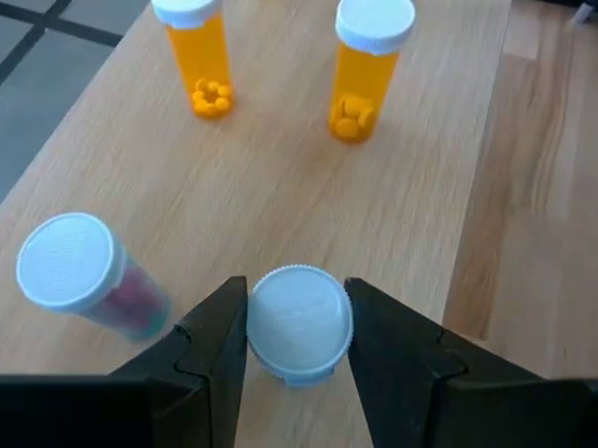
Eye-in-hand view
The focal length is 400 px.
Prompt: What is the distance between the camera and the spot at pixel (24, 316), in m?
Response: The spot at pixel (24, 316) is at a depth of 0.15 m.

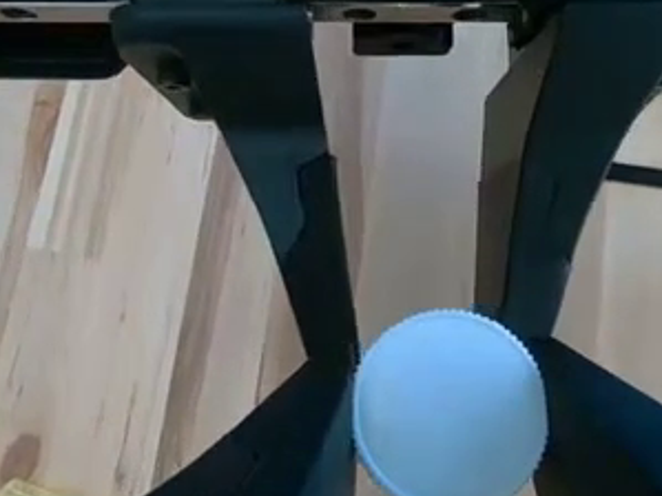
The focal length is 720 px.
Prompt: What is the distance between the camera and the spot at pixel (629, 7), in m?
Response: The spot at pixel (629, 7) is at a depth of 0.12 m.

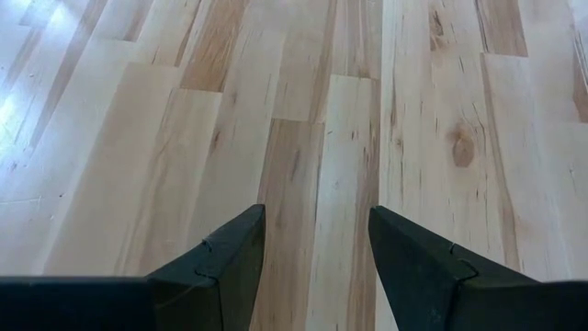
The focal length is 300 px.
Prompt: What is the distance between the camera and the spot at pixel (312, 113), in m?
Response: The spot at pixel (312, 113) is at a depth of 0.24 m.

